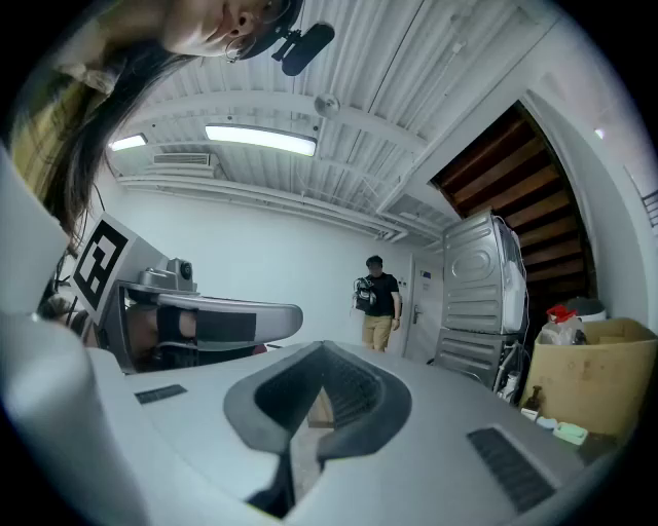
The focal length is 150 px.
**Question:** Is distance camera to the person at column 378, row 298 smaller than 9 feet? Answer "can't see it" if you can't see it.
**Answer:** yes

